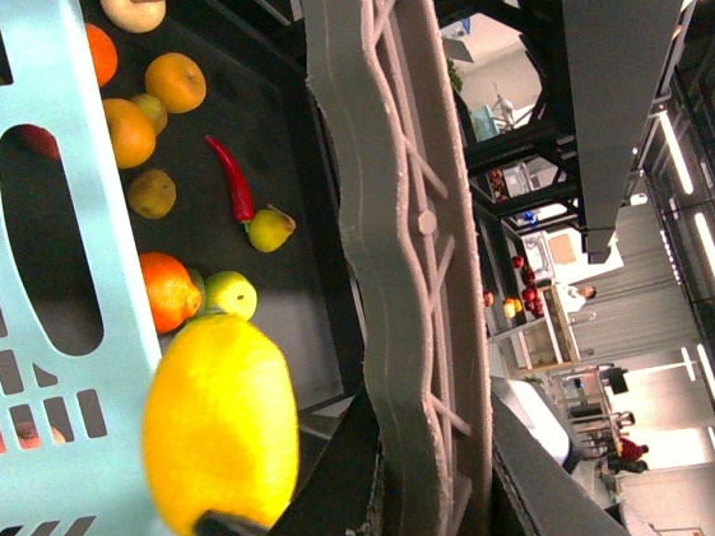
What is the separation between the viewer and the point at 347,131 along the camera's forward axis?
0.069 meters

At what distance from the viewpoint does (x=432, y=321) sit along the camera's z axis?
0.067 metres

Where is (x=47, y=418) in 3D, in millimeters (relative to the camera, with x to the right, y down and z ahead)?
(-135, 66, 224)

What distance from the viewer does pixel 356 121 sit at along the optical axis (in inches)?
2.67

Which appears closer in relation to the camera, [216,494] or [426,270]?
[426,270]

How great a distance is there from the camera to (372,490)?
6.4cm

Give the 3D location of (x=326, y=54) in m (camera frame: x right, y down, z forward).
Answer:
(-0.004, -0.029, 0.068)

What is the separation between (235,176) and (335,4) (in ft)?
2.569

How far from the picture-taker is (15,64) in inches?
8.22

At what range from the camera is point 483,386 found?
0.070 metres

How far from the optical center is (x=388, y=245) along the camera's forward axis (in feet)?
0.216

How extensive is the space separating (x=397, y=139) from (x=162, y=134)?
72.4cm

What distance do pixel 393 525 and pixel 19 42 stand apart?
0.233 m

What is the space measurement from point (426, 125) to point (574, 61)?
21.22 inches

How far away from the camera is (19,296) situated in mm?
236

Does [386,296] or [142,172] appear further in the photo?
[142,172]

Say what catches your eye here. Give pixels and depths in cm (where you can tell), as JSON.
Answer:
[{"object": "basket wall", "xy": [114, 247], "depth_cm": 21.6}, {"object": "lemon", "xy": [219, 425]}, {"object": "red chilli", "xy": [232, 180], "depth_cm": 81.6}]

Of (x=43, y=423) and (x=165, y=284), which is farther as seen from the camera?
(x=165, y=284)
